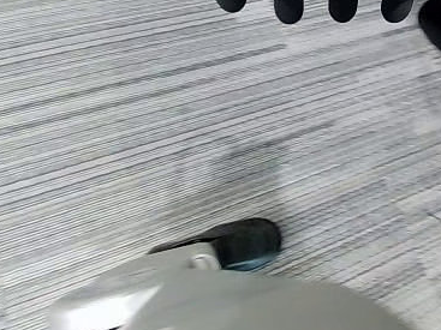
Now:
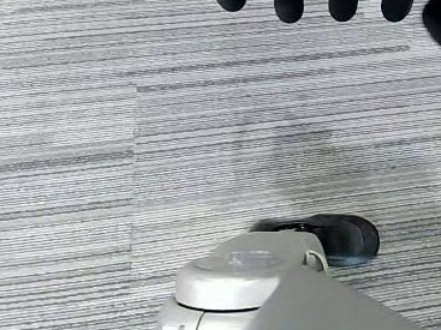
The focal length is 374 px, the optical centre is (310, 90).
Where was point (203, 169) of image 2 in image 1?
[78, 209]
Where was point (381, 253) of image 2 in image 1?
[285, 247]
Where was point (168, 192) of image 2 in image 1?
[40, 242]
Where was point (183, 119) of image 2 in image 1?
[45, 159]
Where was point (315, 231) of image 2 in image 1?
[211, 242]
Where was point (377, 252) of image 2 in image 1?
[281, 247]
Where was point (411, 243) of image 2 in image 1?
[312, 229]
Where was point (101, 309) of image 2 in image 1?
out of view
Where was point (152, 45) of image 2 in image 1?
out of view
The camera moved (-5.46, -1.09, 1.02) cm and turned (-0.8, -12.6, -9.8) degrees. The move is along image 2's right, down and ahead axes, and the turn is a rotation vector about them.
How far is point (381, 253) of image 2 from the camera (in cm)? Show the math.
In image 1: (285, 247)
Lens distortion: small
Without the rotation = (285, 247) rotated by (0.8, 12.6, 9.8) degrees = (341, 242)
Disparity in x = 341 - 381 = -40 px
Pixels from centre = 341 - 310 = 31 px
Depth = (focal length · move right - pixels from centre · move ahead) / disparity = (374 · (-5.46) - 31 · 1.02) / (-40) = (-2042.04 - 31.62) / (-40) = -2073.66 / (-40) = 51.8 cm
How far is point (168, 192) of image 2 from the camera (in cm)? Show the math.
In image 1: (40, 242)
Lens distortion: small
Without the rotation = (40, 242) rotated by (0.8, 12.6, 9.8) degrees = (132, 182)
Disparity in x = 132 - 168 = -36 px
Pixels from centre = 132 - 310 = -178 px
Depth = (focal length · move right - pixels from centre · move ahead) / disparity = (374 · (-5.46) - (-178) · 1.02) / (-36) = (-2042.04 - (-181.56)) / (-36) = -1860.48 / (-36) = 51.7 cm
